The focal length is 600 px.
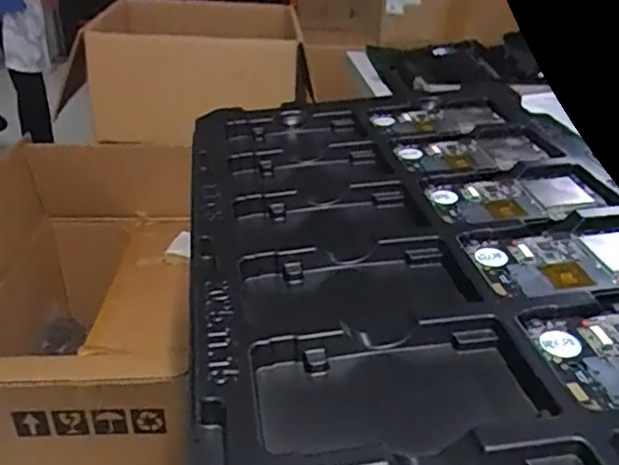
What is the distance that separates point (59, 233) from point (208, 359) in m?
0.994

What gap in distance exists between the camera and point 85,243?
1.217 metres

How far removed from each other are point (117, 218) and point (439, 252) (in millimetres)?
939

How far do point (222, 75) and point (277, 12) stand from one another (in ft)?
1.312

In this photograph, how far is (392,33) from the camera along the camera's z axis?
1.430 m

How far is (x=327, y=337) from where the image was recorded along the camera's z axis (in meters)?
0.318

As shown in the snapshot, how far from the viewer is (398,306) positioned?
38.7cm

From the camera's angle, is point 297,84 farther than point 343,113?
Yes

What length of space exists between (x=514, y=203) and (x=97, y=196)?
0.956 m

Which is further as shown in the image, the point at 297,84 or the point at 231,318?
the point at 297,84

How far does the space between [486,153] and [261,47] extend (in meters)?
0.677

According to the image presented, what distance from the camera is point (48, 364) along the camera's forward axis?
2.545 ft

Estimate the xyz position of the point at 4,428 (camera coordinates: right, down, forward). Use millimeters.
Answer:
(-437, 282, 868)

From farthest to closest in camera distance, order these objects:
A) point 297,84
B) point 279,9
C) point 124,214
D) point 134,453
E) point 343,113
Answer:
point 279,9 > point 124,214 > point 297,84 > point 134,453 > point 343,113

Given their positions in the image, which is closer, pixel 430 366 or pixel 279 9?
pixel 430 366

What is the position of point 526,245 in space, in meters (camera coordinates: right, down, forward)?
(0.143, 0.008, 0.398)

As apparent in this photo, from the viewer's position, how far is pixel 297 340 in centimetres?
31.5

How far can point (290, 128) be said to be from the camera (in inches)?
24.70

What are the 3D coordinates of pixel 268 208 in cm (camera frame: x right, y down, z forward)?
(-3.1, -1.8, 46.6)

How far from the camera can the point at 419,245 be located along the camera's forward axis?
0.397 metres

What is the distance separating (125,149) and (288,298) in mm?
821

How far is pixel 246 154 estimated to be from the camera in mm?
539

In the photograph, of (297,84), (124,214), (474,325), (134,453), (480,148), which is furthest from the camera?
(124,214)
